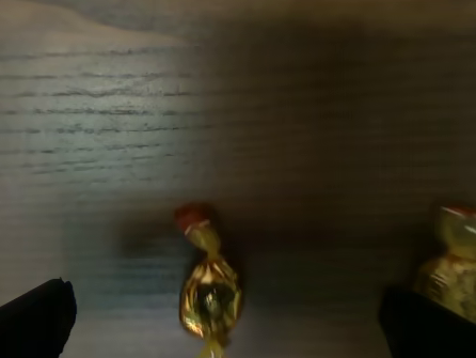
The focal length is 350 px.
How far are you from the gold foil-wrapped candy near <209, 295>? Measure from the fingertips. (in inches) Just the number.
0.5
